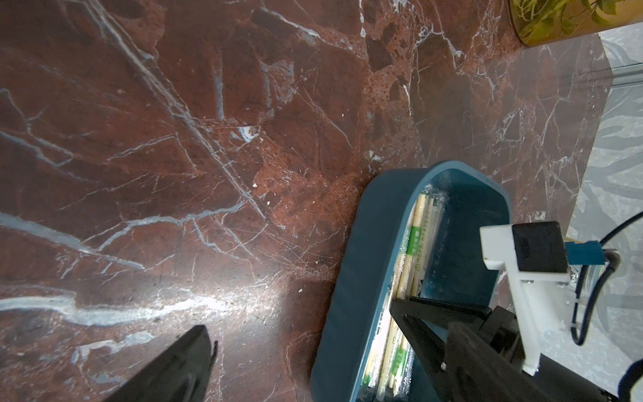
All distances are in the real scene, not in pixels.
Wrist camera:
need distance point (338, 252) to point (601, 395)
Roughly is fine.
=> 186 mm.
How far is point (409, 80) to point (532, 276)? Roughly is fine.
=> 176 mm.
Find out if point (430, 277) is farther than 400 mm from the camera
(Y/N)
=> N.
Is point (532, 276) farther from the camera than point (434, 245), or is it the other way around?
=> Point (434, 245).
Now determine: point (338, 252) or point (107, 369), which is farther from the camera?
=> Point (338, 252).
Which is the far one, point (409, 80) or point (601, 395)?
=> Point (409, 80).
